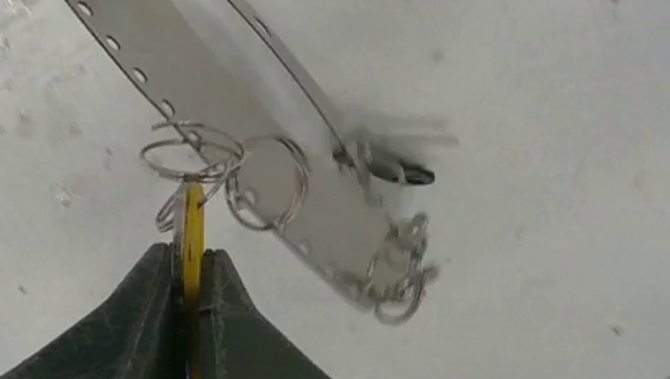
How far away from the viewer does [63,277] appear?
0.288m

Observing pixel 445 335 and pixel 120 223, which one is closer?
pixel 120 223

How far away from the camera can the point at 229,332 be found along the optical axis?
0.095 m

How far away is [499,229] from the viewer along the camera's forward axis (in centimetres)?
32.6

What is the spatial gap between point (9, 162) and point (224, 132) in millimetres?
88

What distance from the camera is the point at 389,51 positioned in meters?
0.295

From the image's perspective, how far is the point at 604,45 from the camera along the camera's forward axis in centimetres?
31.5

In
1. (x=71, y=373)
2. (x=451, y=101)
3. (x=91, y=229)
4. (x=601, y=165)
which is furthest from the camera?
(x=601, y=165)

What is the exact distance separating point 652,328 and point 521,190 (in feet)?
0.318

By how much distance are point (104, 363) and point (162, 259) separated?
48mm

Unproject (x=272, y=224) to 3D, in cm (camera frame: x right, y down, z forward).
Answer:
(-2.7, 1.5, 30.1)

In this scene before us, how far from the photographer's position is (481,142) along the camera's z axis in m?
0.314

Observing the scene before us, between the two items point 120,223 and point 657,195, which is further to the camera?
point 657,195

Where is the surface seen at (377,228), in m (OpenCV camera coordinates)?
(0.017, 0.017, 0.313)

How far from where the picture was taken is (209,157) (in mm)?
285

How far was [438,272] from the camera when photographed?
325 mm

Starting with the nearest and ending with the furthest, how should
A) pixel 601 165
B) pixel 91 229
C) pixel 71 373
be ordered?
pixel 71 373
pixel 91 229
pixel 601 165

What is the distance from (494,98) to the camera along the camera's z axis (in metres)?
0.310

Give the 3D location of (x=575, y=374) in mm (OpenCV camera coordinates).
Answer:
(109, 86, 353)

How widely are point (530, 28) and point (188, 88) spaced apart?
5.58 inches

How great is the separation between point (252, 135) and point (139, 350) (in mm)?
205

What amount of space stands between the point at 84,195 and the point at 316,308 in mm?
112

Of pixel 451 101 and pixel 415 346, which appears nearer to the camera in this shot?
pixel 451 101
